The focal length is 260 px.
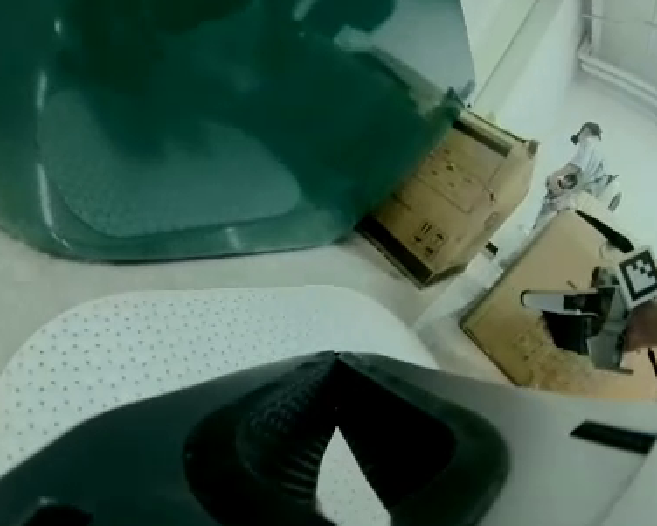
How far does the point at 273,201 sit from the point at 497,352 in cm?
73.4

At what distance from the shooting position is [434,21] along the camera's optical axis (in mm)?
265

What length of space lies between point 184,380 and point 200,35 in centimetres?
33.7

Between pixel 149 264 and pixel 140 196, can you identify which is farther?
pixel 149 264

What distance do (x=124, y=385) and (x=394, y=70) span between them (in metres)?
0.512

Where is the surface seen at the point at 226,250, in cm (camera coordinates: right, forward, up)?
(-17.3, 43.2, 1.8)

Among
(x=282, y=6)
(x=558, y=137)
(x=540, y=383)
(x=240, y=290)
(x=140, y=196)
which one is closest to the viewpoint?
(x=282, y=6)

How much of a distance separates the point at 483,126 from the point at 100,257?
92.8 centimetres

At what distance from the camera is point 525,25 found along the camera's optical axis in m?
1.365

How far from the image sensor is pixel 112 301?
0.271 m

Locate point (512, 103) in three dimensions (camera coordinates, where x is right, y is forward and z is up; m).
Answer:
(1.579, 1.692, 1.294)

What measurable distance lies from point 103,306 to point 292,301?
0.288m

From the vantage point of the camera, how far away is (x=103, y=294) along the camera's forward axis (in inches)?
10.63

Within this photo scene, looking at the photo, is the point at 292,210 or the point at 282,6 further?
the point at 292,210

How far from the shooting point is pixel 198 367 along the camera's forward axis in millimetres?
286

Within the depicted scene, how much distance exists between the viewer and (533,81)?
1.652 m

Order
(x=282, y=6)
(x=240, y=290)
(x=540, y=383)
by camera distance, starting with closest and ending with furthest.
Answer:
(x=282, y=6)
(x=240, y=290)
(x=540, y=383)

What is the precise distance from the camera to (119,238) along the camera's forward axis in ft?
0.918

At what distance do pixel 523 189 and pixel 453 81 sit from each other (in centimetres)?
62.6

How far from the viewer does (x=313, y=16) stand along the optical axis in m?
0.193

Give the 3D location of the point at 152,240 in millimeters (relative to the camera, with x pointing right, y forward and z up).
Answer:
(-232, 314, 24)

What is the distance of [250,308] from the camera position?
0.401m

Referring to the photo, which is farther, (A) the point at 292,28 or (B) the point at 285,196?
(B) the point at 285,196
